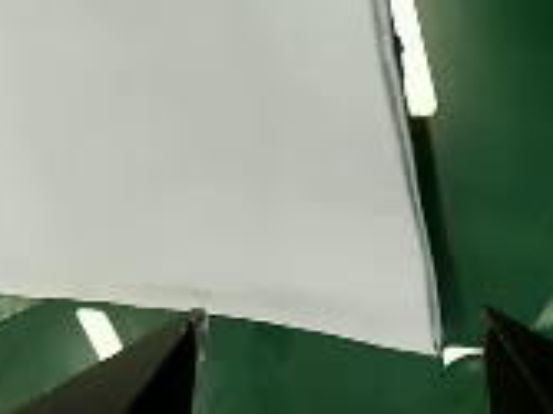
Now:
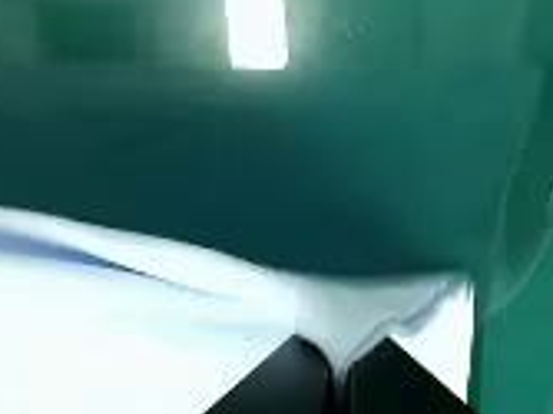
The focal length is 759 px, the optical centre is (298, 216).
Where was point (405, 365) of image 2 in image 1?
on the gripper
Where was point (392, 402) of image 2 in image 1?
on the gripper
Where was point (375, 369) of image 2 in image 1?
on the gripper
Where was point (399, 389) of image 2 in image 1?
on the gripper
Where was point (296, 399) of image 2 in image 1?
on the gripper
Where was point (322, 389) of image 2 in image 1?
on the gripper
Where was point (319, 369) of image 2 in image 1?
on the gripper
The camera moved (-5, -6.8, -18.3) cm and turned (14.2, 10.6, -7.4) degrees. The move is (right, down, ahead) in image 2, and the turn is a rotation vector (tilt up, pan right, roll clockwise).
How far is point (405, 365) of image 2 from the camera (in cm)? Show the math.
In image 1: it moves with the camera, so can't triangulate
Depth by eye ≈ 13.6 cm
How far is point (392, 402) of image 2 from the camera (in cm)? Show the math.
In image 1: it moves with the camera, so can't triangulate
Depth by eye ≈ 12.3 cm
